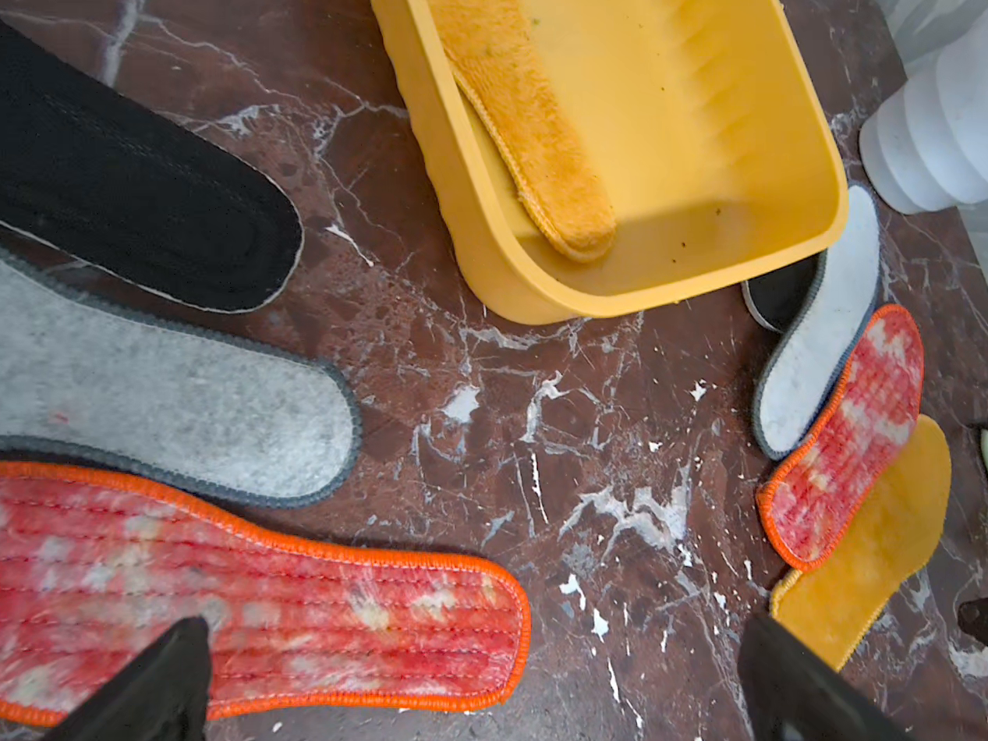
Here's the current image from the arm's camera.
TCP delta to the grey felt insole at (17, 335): 165 millimetres left; 6 millimetres up; 107 millimetres forward
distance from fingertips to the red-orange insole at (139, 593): 155 millimetres
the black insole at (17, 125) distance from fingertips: 244 millimetres
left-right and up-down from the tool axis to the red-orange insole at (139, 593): 121 millimetres left; 70 millimetres down
